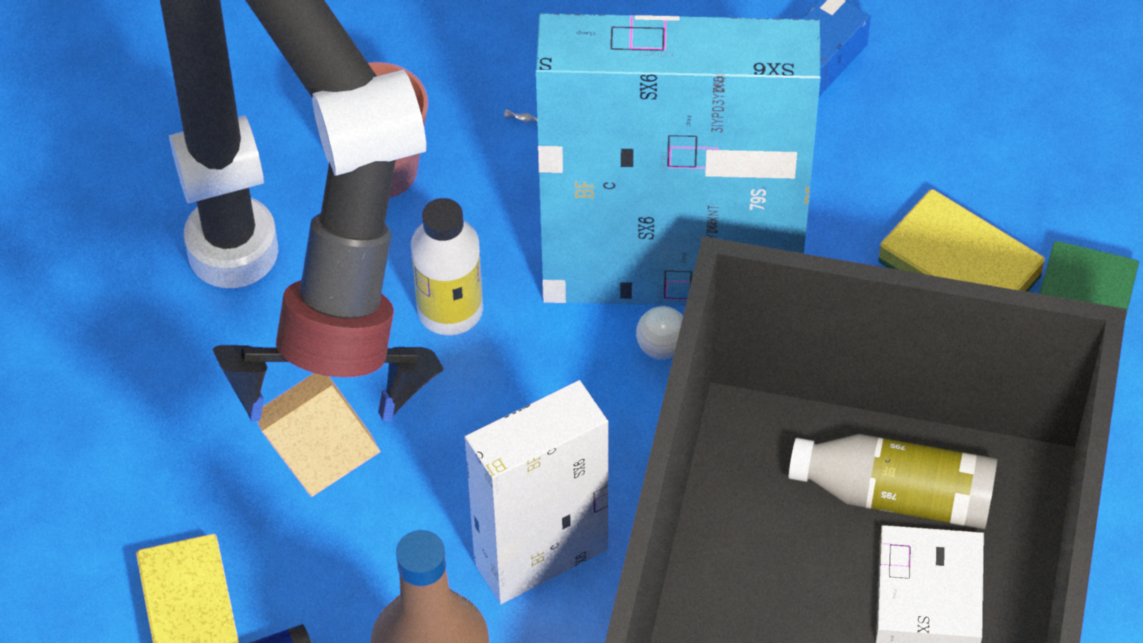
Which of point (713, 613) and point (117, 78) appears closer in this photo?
point (713, 613)

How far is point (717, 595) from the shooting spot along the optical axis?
2.135m

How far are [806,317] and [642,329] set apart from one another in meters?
0.147

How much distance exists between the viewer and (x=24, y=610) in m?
2.137

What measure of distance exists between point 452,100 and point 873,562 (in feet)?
1.740

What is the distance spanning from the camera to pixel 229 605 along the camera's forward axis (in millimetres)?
2112

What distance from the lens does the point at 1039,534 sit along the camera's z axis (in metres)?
2.160

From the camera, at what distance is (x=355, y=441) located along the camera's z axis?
1932 mm

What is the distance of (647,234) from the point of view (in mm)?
2203

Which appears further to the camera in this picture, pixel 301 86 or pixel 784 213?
pixel 301 86

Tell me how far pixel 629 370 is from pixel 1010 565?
0.322 m

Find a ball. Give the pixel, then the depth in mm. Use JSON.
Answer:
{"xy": [659, 332], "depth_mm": 2222}

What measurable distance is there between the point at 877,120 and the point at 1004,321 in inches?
13.18

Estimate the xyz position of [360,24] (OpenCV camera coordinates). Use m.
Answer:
(-0.173, -0.243, 2.439)

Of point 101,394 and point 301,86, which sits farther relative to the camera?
point 301,86

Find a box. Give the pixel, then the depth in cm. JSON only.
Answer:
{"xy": [929, 586], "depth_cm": 210.8}

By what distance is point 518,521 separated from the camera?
80.86 inches

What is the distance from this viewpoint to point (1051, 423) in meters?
2.182

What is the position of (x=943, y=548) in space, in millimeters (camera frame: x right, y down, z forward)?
(265, 162, 2125)
